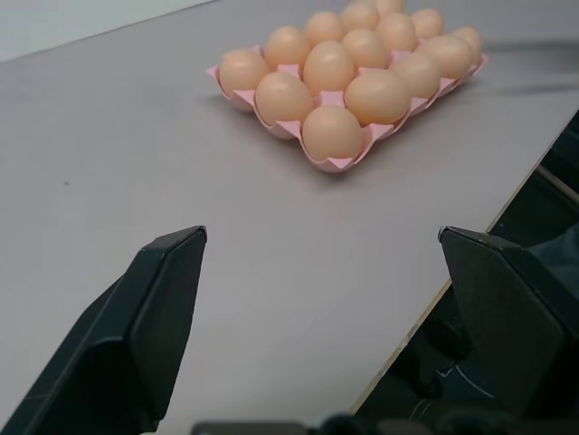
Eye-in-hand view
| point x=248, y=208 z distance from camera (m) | 0.224 |
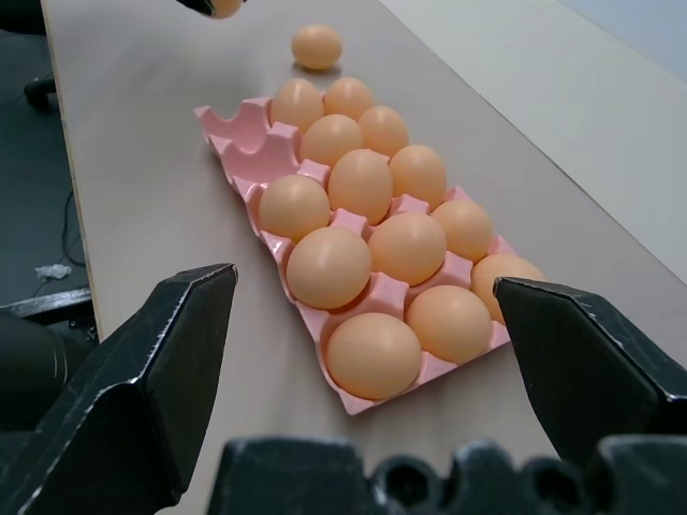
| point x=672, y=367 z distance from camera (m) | 0.061 |
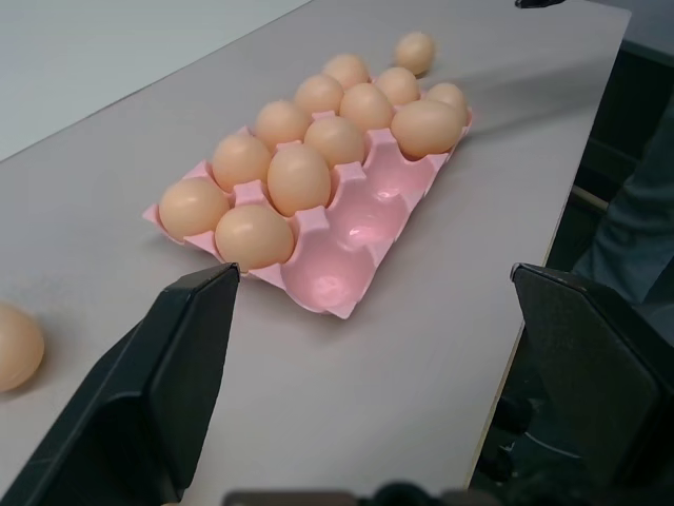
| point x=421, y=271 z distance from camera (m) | 0.256 |
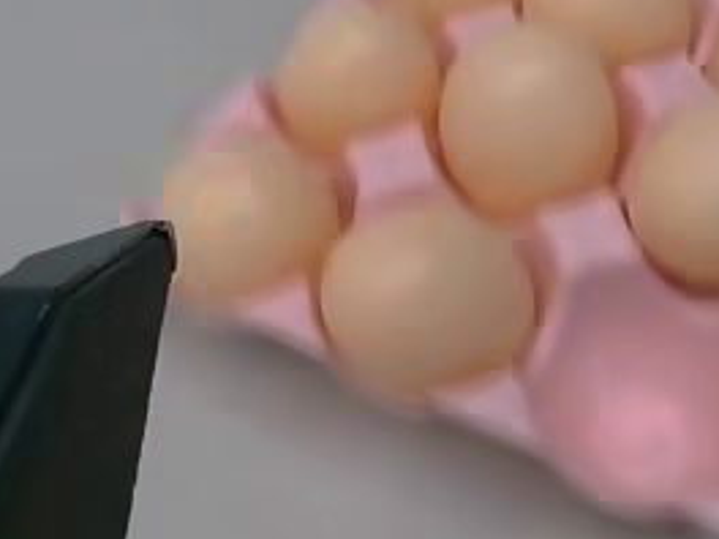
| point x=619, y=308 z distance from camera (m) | 0.207 |
